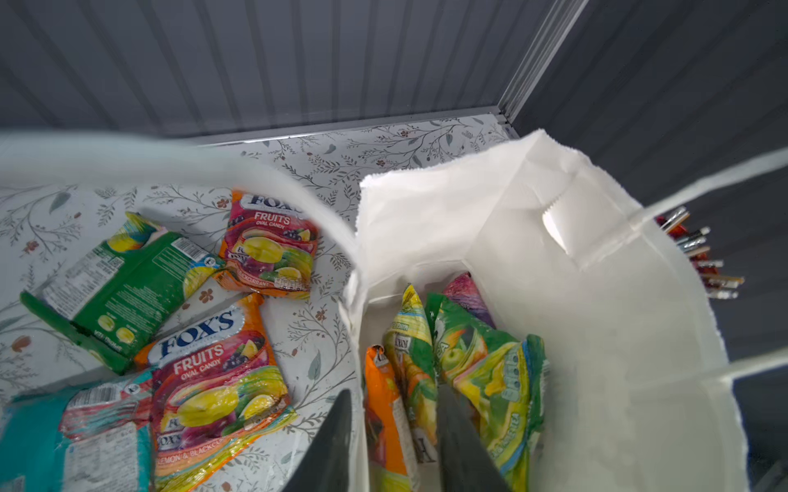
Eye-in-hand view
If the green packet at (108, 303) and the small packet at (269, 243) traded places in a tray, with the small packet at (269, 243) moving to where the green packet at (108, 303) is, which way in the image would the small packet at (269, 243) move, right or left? Left.
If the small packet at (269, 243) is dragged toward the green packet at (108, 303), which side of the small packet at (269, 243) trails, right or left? Right.
